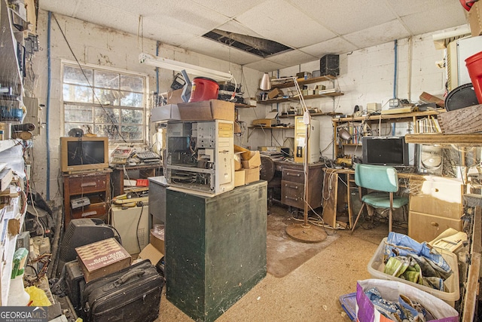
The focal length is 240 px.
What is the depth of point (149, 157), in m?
3.32
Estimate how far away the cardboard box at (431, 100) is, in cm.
302.5
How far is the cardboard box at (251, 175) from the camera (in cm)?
204.1
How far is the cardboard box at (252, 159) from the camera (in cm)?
202.7
